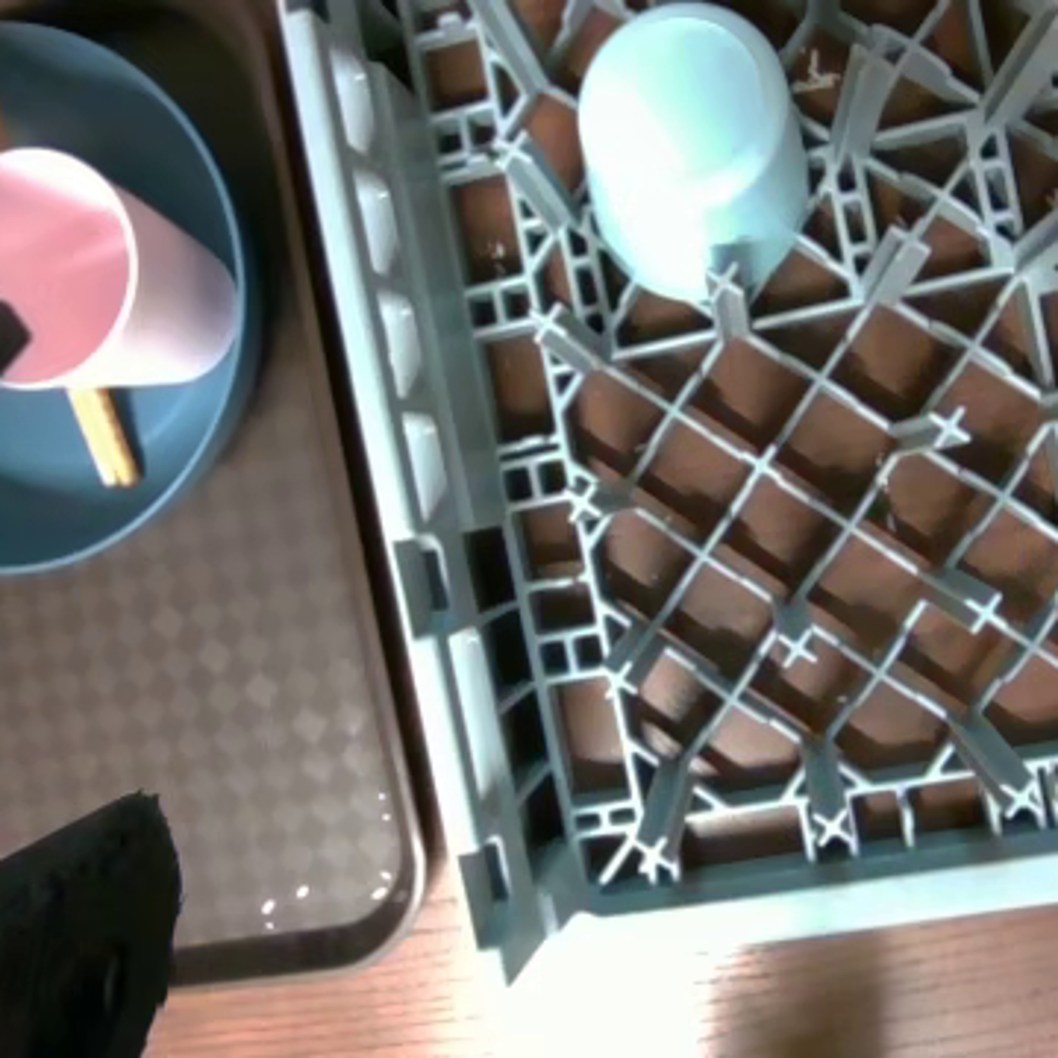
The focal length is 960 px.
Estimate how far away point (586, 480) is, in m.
0.361
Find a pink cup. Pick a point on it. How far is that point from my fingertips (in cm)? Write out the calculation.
Where the fingertips would meet: at (626, 874), depth ≈ 9.5 cm
Pink cup: at (45, 239), depth ≈ 31.9 cm
Forward = object depth − fingertip depth = 31.9 − 9.5 = 22.4 cm
Right of the fingertips ≈ -19.7 cm
Down from the fingertips ≈ -13.1 cm
Total distance = √(forward² + right² + down²) = √(22.4² + (-19.7)² + (-13.1)²) = 32.6 cm
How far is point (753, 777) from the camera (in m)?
0.362
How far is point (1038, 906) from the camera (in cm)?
35.7
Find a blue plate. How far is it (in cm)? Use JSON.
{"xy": [13, 512], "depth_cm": 38.8}
